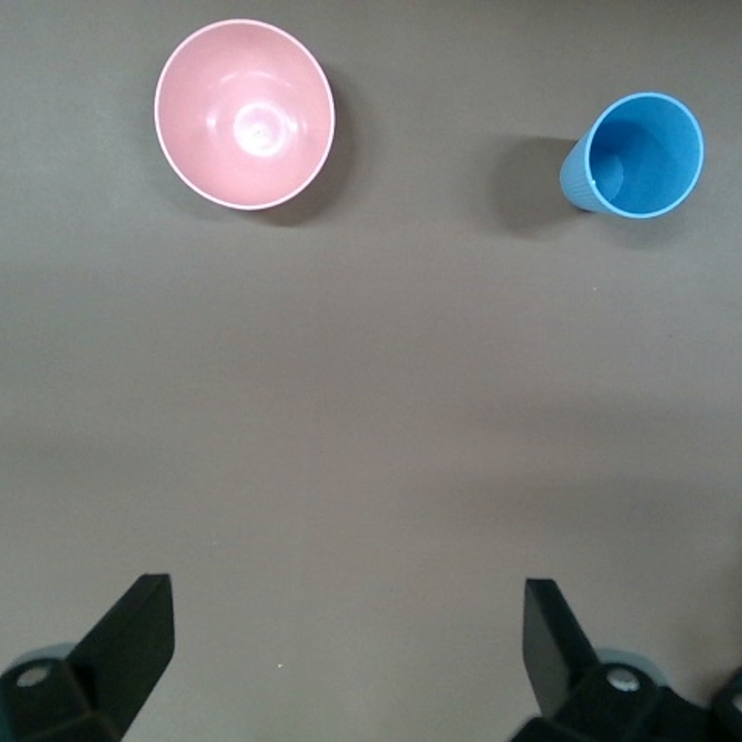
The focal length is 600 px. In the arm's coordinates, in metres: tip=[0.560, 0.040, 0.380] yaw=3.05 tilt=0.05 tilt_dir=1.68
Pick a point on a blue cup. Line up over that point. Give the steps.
Blue cup: at (634, 166)
Where the gripper would land: (373, 371)
Offset right in the picture ≈ 0.217 m
Offset up in the picture ≈ 0.172 m
Picture right, in the arm's axes = (cos(yaw), sin(yaw)) = (cos(3.05), sin(3.05)) = (-0.996, 0.091)
Picture up, in the arm's axes = (-sin(yaw), cos(yaw)) = (-0.091, -0.996)
Move = offset right × picture right + offset up × picture up = 0.217 × (-0.996, 0.091) + 0.172 × (-0.091, -0.996) = (-0.232, -0.152) m
Goal = tip + move = (0.560, 0.040) + (-0.232, -0.152) = (0.328, -0.112) m
Distance to move = √((-0.232)² + (-0.152)²) = 0.277 m
Lined up before moving (within 0.02 m)? 0.277 ≥ 0.02, so no
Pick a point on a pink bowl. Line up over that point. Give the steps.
Pink bowl: at (243, 93)
Where the gripper would land: (373, 371)
Offset right in the picture ≈ -0.102 m
Offset up in the picture ≈ 0.235 m
Picture right, in the arm's axes = (cos(yaw), sin(yaw)) = (cos(3.05), sin(3.05)) = (-0.996, 0.091)
Picture up, in the arm's axes = (-sin(yaw), cos(yaw)) = (-0.091, -0.996)
Move = offset right × picture right + offset up × picture up = -0.102 × (-0.996, 0.091) + 0.235 × (-0.091, -0.996) = (0.080, -0.243) m
Goal = tip + move = (0.560, 0.040) + (0.080, -0.243) = (0.640, -0.203) m
Distance to move = √(0.080² + (-0.243)²) = 0.256 m
Lined up before moving (within 0.02 m)? 0.256 ≥ 0.02, so no
